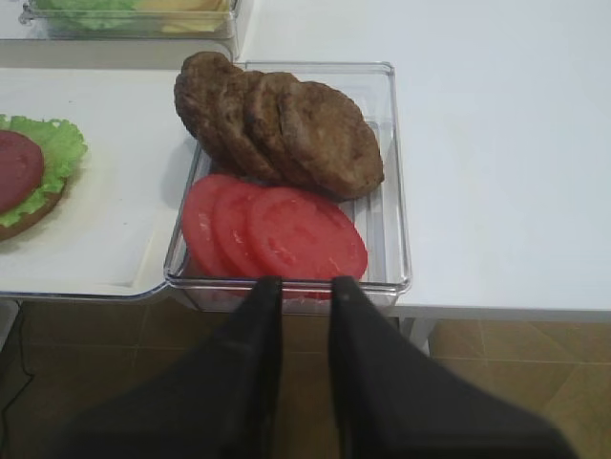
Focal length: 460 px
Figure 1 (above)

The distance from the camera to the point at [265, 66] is 43.4 cm.
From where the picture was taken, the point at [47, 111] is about 40.3 cm away.
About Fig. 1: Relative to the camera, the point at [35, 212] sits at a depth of 31.3 cm.
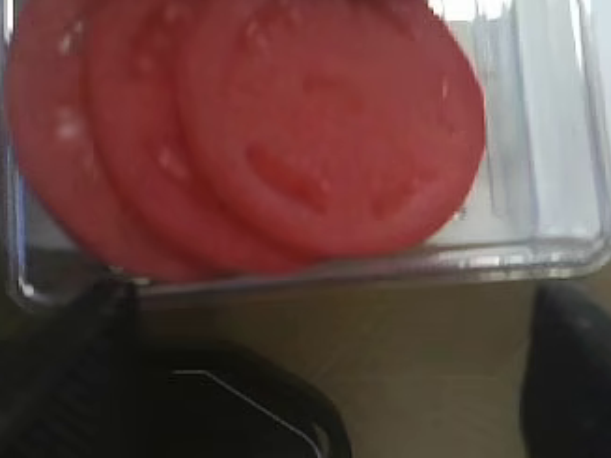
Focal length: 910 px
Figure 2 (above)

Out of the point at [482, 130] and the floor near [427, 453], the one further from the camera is the floor near [427, 453].
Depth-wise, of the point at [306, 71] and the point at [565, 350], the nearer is the point at [565, 350].
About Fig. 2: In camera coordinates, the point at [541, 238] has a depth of 24.6 cm.
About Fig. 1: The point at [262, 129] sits 29.8 cm from the camera.
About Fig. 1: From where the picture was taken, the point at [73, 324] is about 116.9 cm away.
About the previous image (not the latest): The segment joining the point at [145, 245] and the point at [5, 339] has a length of 108.3 cm.
